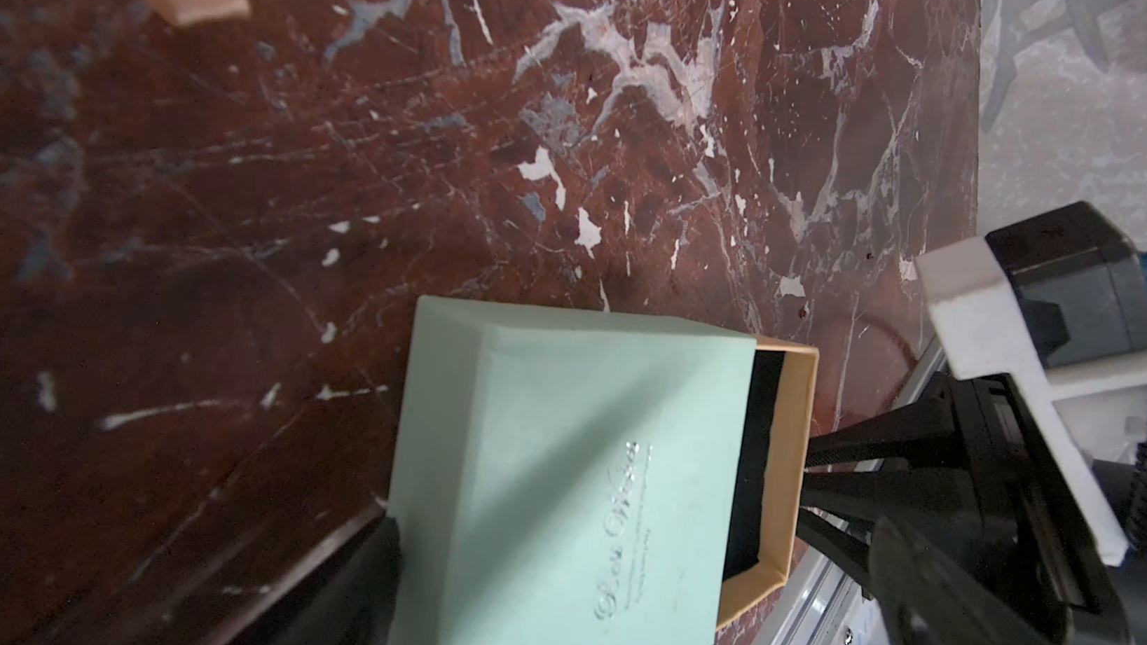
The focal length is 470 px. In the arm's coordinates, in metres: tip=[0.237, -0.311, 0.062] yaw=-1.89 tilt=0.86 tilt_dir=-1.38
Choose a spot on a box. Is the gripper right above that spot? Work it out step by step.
Box: at (574, 417)
Going straight down, the gripper lands at: (598, 517)
Error right in the picture ~ -0.005 m
Error up in the picture ~ 0.022 m
Picture right, in the arm's axes = (cos(yaw), sin(yaw)) = (cos(-1.89), sin(-1.89)) = (-0.314, -0.949)
Picture up, in the arm's axes = (-sin(yaw), cos(yaw)) = (0.949, -0.314)
Move = error right * picture right + error up * picture up = -0.005 * (-0.314, -0.949) + 0.022 * (0.949, -0.314) = (0.022, -0.002) m
Goal = tip + move = (0.237, -0.311) + (0.022, -0.002) = (0.259, -0.313) m
Length of the move = sqrt(0.022**2 + (-0.002)**2) = 0.022 m
Lined up (within 0.02 m)? 0.022 >= 0.02, so no
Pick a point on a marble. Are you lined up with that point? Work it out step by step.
Marble: at (649, 108)
Going straight down, the gripper lands at: (598, 517)
Error right in the picture ~ 0.054 m
Error up in the picture ~ 0.097 m
Picture right, in the arm's axes = (cos(yaw), sin(yaw)) = (cos(-1.89), sin(-1.89)) = (-0.314, -0.949)
Picture up, in the arm's axes = (-sin(yaw), cos(yaw)) = (0.949, -0.314)
Move = error right * picture right + error up * picture up = 0.054 * (-0.314, -0.949) + 0.097 * (0.949, -0.314) = (0.075, -0.082) m
Goal = tip + move = (0.237, -0.311) + (0.075, -0.082) = (0.312, -0.393) m
Length of the move = sqrt(0.075**2 + (-0.082)**2) = 0.111 m
Lined up (within 0.02 m)? 0.111 >= 0.02, so no
